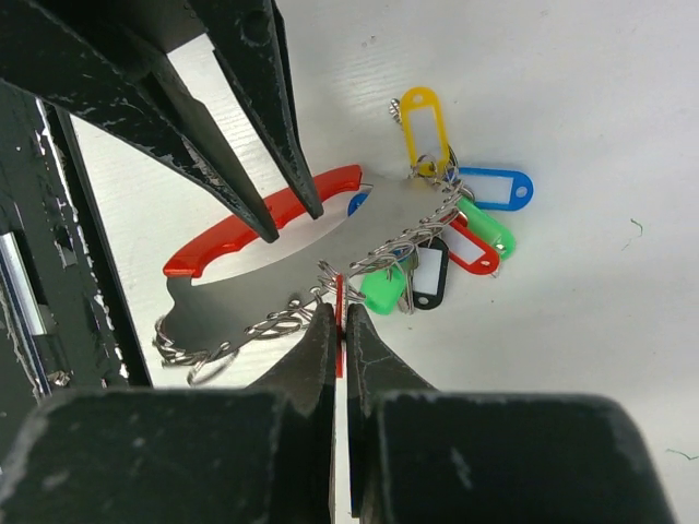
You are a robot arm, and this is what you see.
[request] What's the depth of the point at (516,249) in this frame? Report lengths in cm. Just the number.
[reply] 24.1
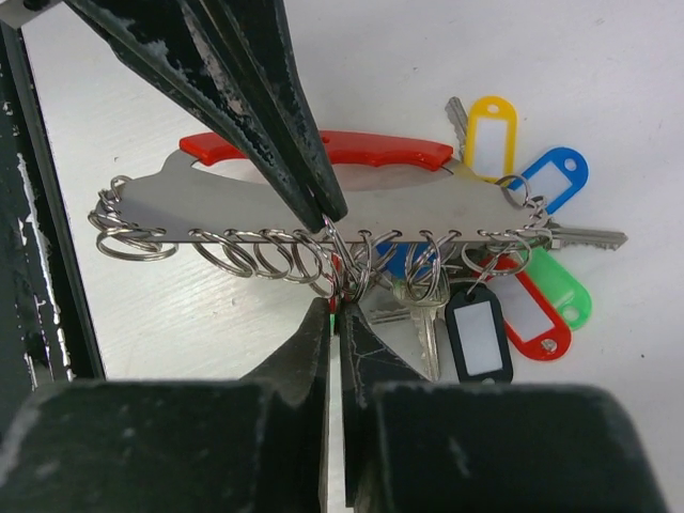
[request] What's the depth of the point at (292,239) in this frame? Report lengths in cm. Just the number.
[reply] 14.0
